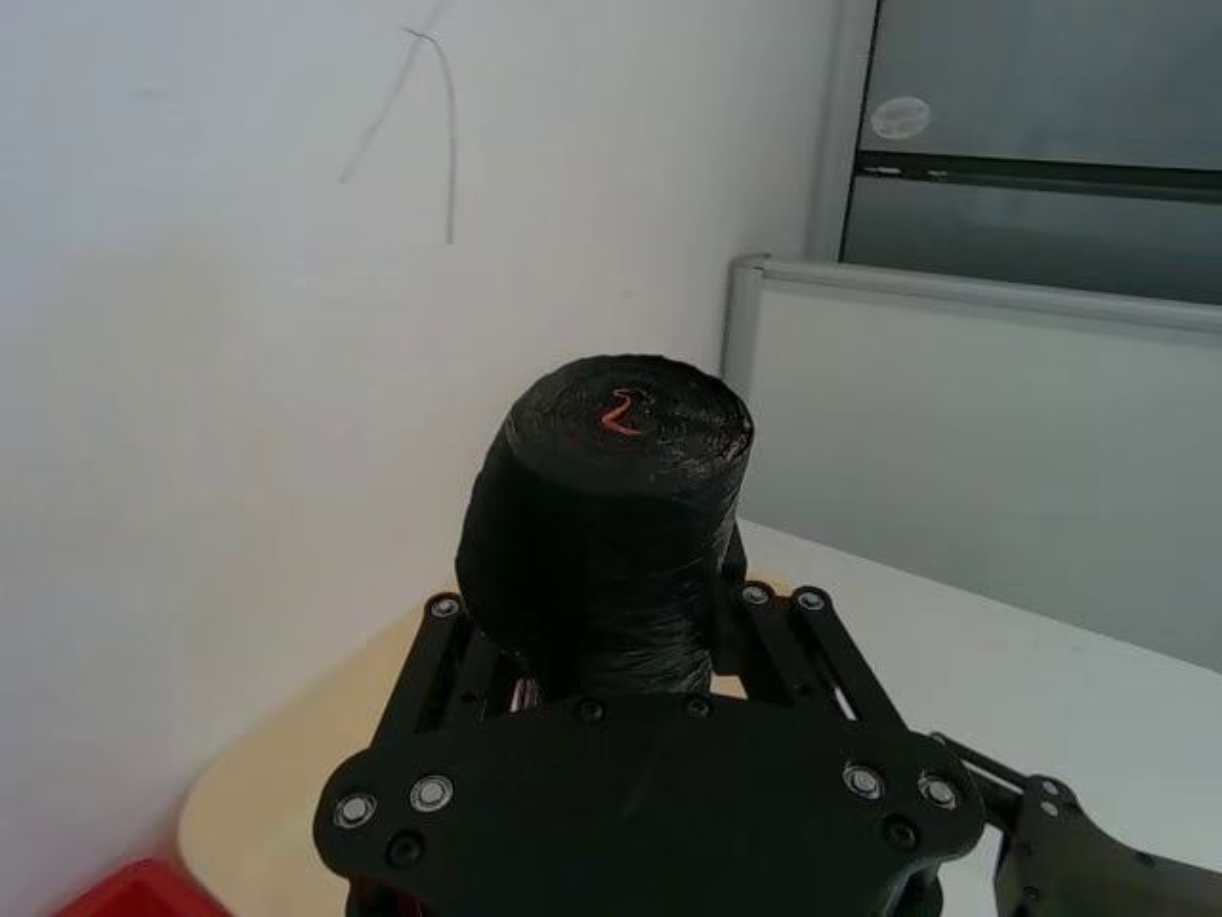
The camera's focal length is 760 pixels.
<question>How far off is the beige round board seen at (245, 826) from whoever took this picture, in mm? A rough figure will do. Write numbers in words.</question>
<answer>three hundred seventy-two millimetres</answer>
